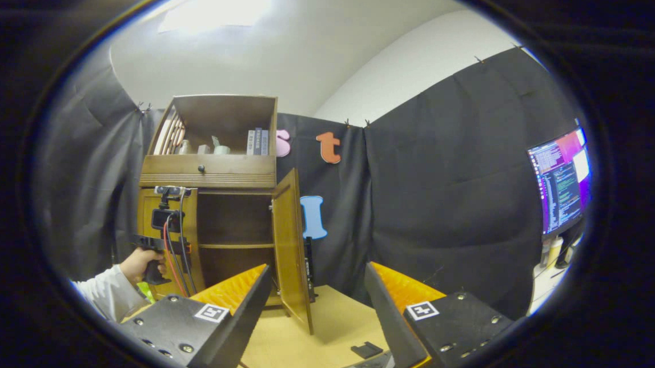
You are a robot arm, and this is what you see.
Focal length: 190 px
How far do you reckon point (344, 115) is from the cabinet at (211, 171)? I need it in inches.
I'd say 70.8 in.
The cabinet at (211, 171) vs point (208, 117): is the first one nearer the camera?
Yep.
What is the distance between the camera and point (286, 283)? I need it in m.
Looks like 0.473 m.
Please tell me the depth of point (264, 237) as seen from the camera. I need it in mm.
Point (264, 237) sits about 873 mm away.
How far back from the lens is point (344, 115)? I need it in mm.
2013 mm.
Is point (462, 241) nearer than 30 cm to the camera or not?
Nope.
